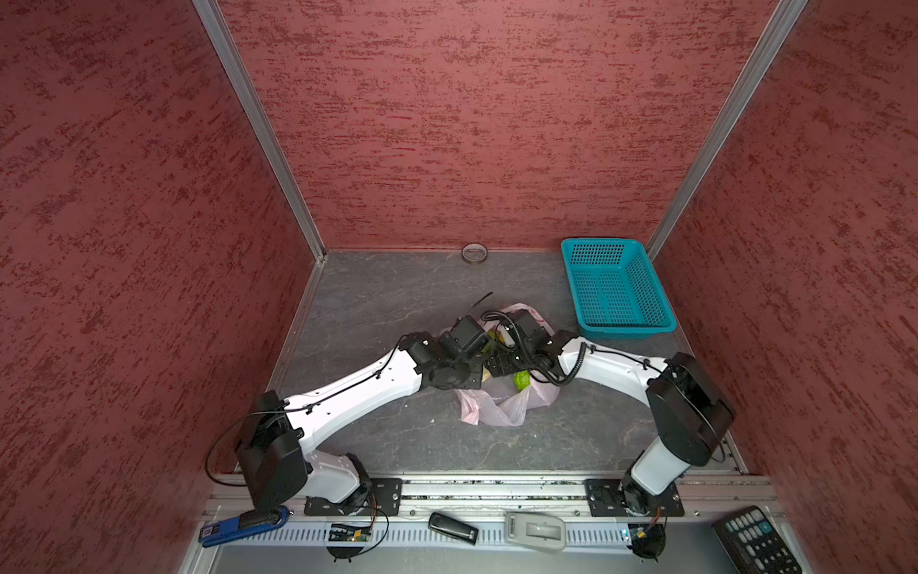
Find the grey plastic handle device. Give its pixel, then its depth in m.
(547, 532), 0.694 m
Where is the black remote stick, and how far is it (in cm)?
(438, 522), 68.9 cm
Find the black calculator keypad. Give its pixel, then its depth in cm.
(749, 539), 69.1 cm
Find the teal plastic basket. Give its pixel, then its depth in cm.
(617, 292), 113.0 cm
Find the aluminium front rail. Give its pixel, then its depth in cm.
(453, 497), 76.5 cm
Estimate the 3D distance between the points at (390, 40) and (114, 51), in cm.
47.7
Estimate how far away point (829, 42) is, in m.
0.663
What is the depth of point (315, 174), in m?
1.041
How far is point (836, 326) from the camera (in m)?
0.639
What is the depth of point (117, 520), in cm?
55.2
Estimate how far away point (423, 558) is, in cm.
68.7
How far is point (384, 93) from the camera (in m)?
0.855
